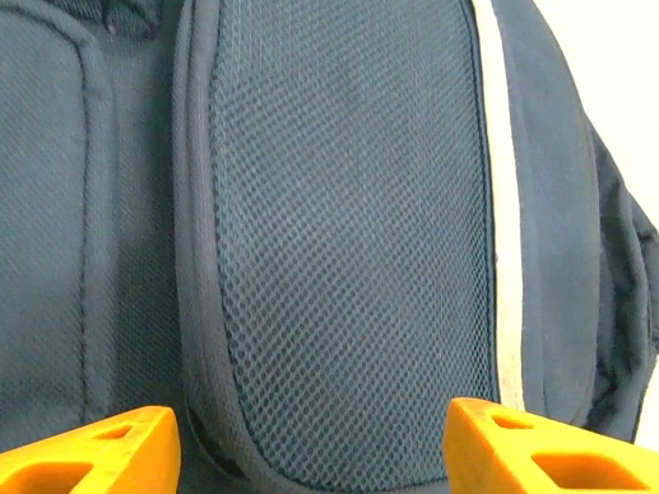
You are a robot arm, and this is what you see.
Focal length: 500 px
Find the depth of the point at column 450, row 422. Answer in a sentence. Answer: The point at column 450, row 422 appears at a camera distance of 9.2 cm.
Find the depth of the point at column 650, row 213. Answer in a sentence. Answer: The point at column 650, row 213 appears at a camera distance of 36.3 cm.
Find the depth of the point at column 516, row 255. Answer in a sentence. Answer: The point at column 516, row 255 appears at a camera distance of 14.8 cm.
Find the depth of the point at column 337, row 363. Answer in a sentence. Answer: The point at column 337, row 363 appears at a camera distance of 11.1 cm.
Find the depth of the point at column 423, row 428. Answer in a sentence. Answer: The point at column 423, row 428 appears at a camera distance of 12.1 cm.
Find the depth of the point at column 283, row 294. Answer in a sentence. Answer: The point at column 283, row 294 appears at a camera distance of 10.7 cm.
